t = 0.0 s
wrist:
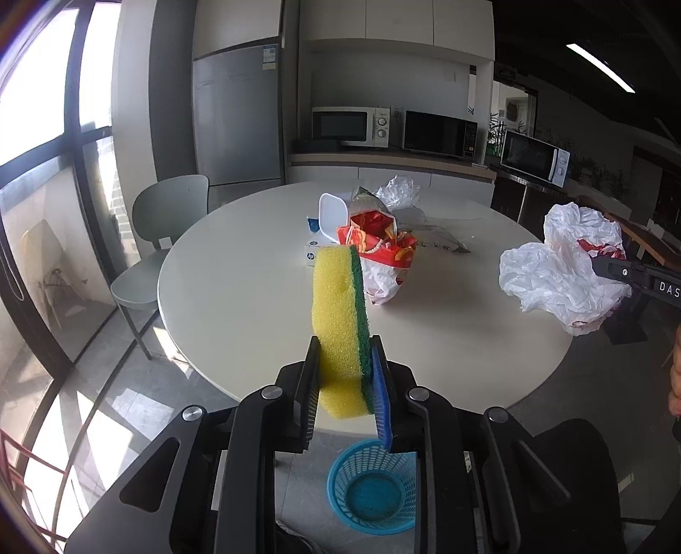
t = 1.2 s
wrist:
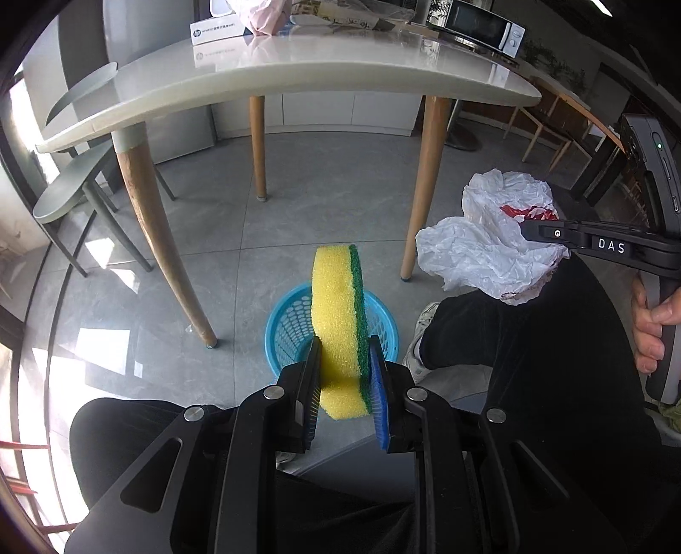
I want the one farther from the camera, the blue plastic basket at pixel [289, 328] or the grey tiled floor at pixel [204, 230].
Between the grey tiled floor at pixel [204, 230] and the blue plastic basket at pixel [289, 328], the one that lies farther from the camera is the grey tiled floor.

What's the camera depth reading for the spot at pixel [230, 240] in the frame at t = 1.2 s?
Relative to the camera, the spot at pixel [230, 240] in the frame at t = 1.2 s sits at a depth of 902 mm.

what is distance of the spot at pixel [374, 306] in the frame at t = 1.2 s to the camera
Looking through the camera, the spot at pixel [374, 306] in the frame at t = 1.2 s is about 560 mm away.

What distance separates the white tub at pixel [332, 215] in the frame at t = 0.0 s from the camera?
Along the camera's viewing axis, the white tub at pixel [332, 215] in the frame at t = 0.0 s is 329 mm out.

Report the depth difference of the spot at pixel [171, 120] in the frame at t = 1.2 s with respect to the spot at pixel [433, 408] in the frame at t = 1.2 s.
Along the optical axis, the spot at pixel [171, 120] in the frame at t = 1.2 s is offset behind the spot at pixel [433, 408] in the frame at t = 1.2 s by 876 mm.

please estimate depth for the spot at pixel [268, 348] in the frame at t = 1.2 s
From where the picture was taken, the spot at pixel [268, 348] in the frame at t = 1.2 s is about 474 mm away.

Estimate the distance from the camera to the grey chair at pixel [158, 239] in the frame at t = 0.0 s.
The grey chair at pixel [158, 239] in the frame at t = 0.0 s lies at roughly 972 mm from the camera.

